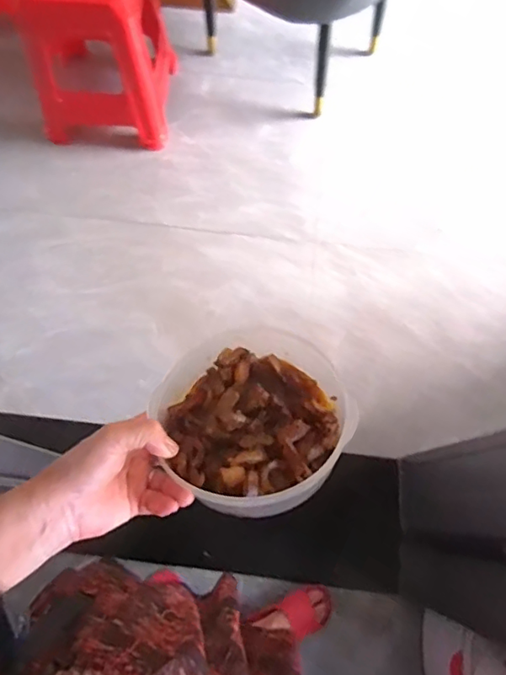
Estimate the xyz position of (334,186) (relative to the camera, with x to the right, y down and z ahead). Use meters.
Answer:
(0.264, -0.489, 1.715)

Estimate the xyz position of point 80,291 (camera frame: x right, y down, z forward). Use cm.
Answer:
(-50.0, -13.4, 152.5)

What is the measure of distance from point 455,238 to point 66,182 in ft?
4.109

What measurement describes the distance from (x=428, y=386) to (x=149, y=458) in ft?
3.980

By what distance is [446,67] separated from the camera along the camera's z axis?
194.6cm

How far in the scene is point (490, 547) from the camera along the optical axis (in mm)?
951

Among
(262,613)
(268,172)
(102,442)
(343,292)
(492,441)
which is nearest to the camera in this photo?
(102,442)

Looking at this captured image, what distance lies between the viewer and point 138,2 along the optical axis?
4.349 feet

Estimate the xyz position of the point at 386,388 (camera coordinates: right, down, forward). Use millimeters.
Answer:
(370, 138, 1514)

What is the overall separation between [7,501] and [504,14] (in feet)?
8.222

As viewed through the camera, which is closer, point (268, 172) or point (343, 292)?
point (343, 292)

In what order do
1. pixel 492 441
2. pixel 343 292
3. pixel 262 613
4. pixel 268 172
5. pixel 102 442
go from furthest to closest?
pixel 268 172 → pixel 343 292 → pixel 262 613 → pixel 492 441 → pixel 102 442

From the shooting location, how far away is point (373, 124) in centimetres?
182.1

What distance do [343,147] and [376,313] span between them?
0.635m

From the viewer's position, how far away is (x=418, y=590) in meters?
1.265

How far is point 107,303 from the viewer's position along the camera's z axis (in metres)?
1.536

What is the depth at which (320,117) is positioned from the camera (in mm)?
1756

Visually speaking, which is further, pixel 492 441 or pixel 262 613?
pixel 262 613

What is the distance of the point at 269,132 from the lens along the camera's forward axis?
5.860ft

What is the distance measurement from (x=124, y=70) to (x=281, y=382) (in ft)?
4.111

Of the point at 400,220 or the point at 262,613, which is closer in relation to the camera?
the point at 262,613

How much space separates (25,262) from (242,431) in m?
1.263

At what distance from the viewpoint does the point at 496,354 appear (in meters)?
1.587
